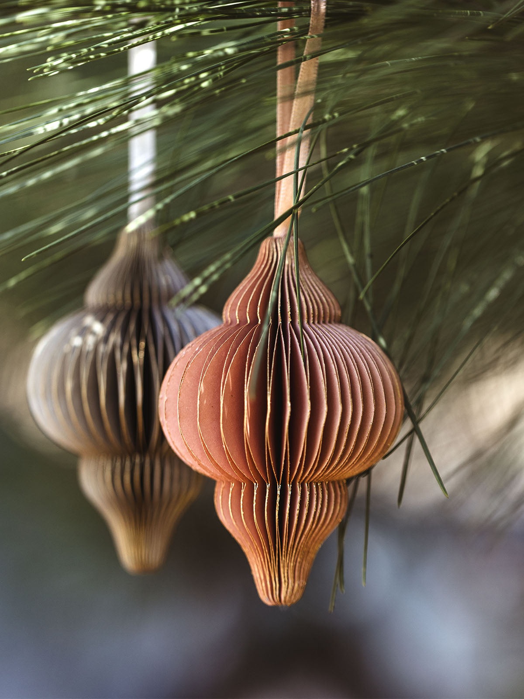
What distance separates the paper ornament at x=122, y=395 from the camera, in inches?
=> 10.9 in
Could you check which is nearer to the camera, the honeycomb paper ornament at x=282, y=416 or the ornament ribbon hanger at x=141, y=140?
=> the honeycomb paper ornament
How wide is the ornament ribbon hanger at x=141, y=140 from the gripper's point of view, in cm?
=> 0.7 cm
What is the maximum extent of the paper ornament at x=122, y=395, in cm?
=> 9.7 cm
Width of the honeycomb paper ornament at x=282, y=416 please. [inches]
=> 2.0 in
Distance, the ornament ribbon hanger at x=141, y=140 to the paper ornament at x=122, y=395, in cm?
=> 7.2 cm
